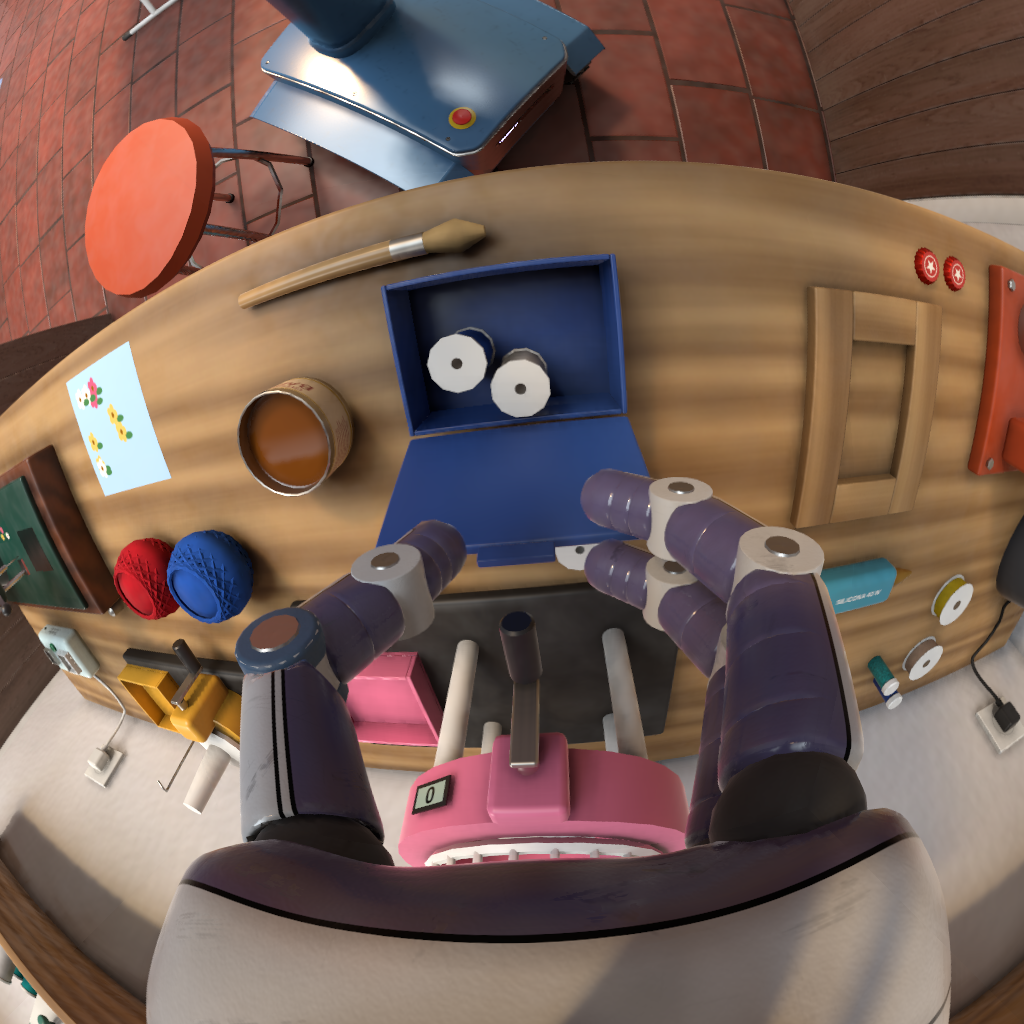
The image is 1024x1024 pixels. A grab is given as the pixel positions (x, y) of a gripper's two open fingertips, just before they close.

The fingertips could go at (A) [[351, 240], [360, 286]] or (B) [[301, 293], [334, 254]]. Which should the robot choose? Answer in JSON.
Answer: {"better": "A", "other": "too_narrow"}

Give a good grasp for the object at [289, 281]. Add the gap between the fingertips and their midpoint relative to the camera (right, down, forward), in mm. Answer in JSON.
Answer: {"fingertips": [[346, 238], [355, 291]], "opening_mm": 35, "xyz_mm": [-99, -152, 226]}

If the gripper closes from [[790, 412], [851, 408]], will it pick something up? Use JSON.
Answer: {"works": true}

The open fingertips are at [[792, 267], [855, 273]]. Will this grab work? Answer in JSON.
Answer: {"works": false, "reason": "misses"}

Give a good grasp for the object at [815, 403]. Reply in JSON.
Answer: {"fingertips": [[791, 413], [850, 411]]}

